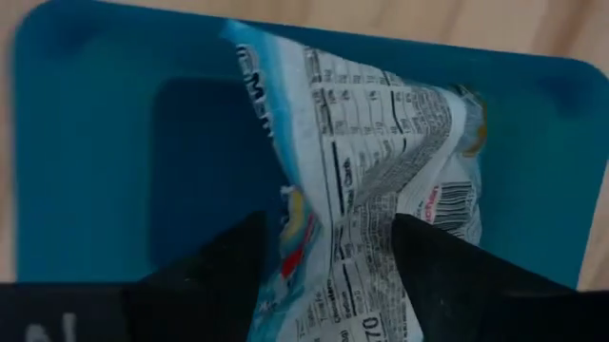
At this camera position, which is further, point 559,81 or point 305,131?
point 559,81

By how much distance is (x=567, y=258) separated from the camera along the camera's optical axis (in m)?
0.172

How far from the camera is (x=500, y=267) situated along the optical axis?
0.066 metres

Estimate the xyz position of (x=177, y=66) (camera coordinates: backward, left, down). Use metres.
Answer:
(-0.148, 0.063, -0.052)

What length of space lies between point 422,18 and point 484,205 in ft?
0.343

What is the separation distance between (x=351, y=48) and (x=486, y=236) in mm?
126

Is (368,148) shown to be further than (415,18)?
No

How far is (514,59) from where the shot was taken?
0.514 ft

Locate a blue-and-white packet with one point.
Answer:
[382,171]

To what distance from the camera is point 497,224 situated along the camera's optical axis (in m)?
0.170

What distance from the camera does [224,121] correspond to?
6.05 inches

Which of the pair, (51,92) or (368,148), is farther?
(51,92)

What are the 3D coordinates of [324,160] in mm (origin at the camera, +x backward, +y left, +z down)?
(-89, -5, -4)

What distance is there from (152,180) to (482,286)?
0.150 meters

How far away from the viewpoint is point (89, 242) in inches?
6.21

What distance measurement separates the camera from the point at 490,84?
15.9 cm

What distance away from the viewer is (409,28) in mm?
153

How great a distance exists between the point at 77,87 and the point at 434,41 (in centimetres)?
17.8
